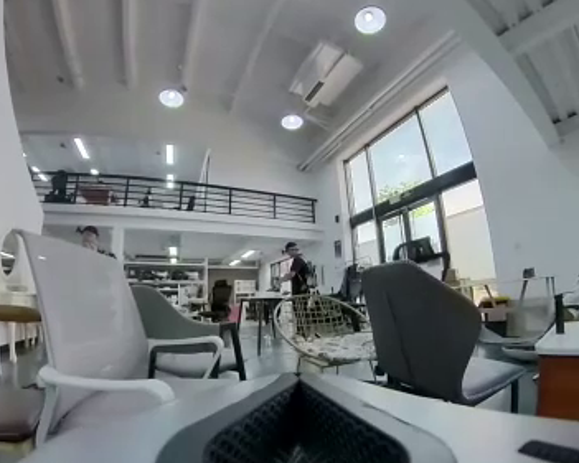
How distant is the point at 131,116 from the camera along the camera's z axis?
484.6 centimetres

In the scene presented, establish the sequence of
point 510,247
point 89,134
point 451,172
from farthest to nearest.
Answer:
1. point 89,134
2. point 451,172
3. point 510,247

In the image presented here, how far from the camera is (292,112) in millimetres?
5914

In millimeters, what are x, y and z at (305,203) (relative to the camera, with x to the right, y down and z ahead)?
(440, -756, 6645)

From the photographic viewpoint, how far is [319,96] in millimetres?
4672

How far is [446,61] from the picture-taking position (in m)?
3.430

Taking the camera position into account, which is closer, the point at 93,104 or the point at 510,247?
the point at 510,247

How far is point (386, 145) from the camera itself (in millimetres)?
5091

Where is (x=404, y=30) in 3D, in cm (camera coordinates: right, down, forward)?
(209.7, -376.5, 371.0)

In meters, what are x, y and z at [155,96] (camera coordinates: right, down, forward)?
(-3.082, -3.184, 5.067)

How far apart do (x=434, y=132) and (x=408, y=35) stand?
1957mm

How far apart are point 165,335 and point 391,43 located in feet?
18.612

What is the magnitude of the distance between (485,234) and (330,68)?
396.2 cm

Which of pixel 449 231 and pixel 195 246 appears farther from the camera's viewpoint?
pixel 195 246

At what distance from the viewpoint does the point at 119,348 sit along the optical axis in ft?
2.027

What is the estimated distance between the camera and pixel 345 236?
5.792 metres

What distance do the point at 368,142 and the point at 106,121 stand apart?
5923 millimetres

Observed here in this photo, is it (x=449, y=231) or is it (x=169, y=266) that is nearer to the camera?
(x=449, y=231)

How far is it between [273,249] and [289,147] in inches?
110.91

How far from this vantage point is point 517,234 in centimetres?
256.3

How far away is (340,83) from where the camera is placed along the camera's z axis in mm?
4582

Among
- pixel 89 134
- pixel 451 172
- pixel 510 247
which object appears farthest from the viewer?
pixel 89 134

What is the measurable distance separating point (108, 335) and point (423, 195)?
479.3cm
